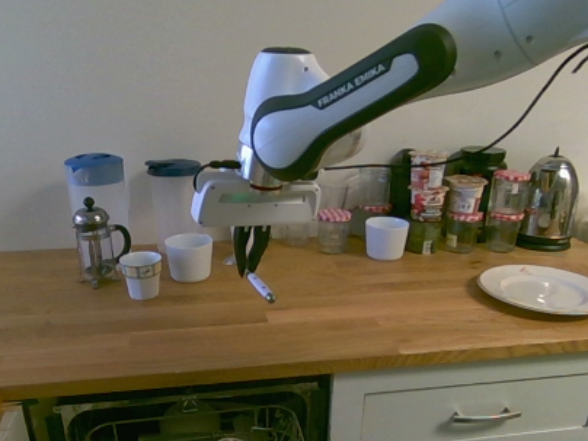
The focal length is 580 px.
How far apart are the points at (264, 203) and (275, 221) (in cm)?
4.1
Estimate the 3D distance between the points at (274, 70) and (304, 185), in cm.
18.0
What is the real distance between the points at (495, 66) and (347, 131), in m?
0.161
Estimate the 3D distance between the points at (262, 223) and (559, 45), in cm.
45.3
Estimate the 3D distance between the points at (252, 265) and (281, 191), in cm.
13.5
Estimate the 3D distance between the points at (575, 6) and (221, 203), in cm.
48.2
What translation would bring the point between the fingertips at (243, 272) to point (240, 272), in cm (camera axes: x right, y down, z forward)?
-0.4, 0.1, -1.7
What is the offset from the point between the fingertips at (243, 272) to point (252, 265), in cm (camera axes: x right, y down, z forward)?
1.5, -1.1, -1.7
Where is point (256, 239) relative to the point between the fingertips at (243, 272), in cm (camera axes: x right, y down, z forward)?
2.2, -5.0, -4.4
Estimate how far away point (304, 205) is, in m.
0.904
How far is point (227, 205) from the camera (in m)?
0.853
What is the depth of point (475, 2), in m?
0.572
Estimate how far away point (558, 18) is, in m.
0.546
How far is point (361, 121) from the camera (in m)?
0.634
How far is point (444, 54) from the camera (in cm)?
57.7
